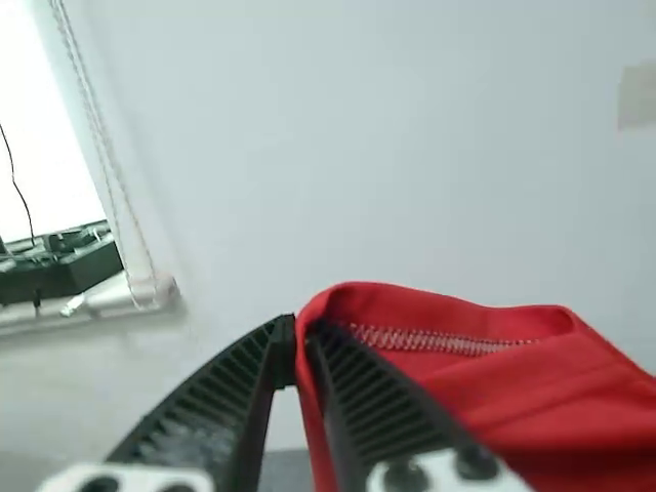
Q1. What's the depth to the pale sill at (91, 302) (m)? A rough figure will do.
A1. about 0.62 metres

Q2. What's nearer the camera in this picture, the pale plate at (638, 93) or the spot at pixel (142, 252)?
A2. the pale plate at (638, 93)

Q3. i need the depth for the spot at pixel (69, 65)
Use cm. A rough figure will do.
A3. about 54 centimetres

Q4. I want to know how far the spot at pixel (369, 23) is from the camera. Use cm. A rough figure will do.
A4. about 48 centimetres

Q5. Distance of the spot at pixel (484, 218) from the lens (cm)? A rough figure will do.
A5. about 52 centimetres

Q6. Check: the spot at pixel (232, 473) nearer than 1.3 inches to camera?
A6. no

